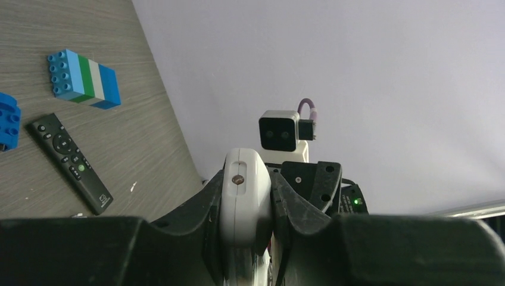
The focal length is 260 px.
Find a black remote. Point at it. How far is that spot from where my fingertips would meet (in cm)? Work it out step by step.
Where the fingertips would meet: pixel (246, 175), depth ≈ 14.9 cm
Black remote: pixel (46, 128), depth ≈ 32.4 cm
Ahead = object depth − fingertip depth = 32.4 − 14.9 = 17.5 cm
Right of the fingertips ≈ -25.8 cm
Down from the fingertips ≈ -3.8 cm
Straight-line distance = √(ahead² + right² + down²) = √(17.5² + (-25.8)² + (-3.8)²) = 31.4 cm
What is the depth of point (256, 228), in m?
0.094
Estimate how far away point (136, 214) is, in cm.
46.4
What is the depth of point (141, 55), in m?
0.624
